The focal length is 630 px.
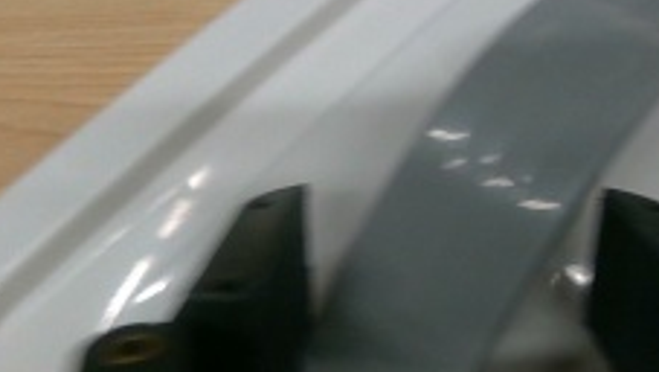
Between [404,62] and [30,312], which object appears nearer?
[30,312]

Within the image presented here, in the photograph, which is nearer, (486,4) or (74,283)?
(74,283)

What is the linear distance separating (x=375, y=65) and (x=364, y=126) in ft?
0.055

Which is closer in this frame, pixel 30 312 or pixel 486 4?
pixel 30 312

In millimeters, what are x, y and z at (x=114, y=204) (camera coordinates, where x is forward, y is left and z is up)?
(137, 44, -4)

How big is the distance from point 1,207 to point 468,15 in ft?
0.371

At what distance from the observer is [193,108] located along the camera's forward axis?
147 millimetres

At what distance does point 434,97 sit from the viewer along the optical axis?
5.58 inches

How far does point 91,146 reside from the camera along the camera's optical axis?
14.4 cm

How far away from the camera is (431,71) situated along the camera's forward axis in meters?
0.145

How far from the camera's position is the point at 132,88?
0.495 ft

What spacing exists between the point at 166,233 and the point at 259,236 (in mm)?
55

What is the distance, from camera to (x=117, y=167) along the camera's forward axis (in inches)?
5.55

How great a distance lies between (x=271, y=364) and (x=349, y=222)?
4.3cm

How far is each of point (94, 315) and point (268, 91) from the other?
0.060 meters

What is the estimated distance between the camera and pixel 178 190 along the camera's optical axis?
0.449 ft

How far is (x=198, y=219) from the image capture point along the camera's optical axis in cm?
13.3

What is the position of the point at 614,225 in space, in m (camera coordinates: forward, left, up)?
(0.087, -0.041, -0.006)

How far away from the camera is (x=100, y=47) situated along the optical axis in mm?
158

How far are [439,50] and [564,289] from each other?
70 millimetres

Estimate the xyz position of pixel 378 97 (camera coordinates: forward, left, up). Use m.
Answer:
(0.143, -0.011, 0.020)
